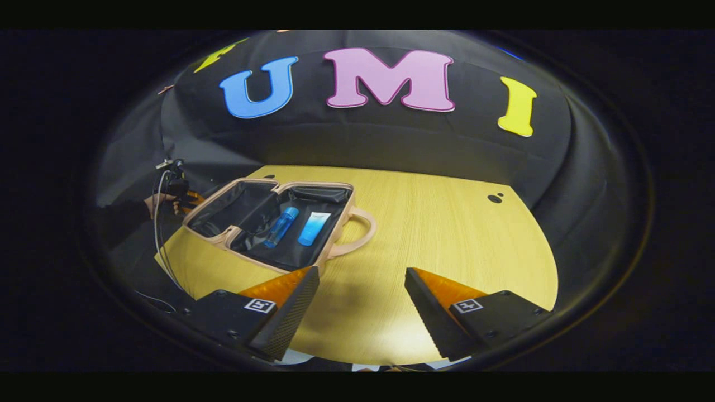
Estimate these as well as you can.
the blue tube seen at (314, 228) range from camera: 406 millimetres
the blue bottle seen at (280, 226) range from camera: 407 millimetres
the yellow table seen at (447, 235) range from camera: 397 millimetres
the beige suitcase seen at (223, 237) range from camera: 311 millimetres
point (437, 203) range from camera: 501 millimetres
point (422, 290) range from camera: 105 millimetres
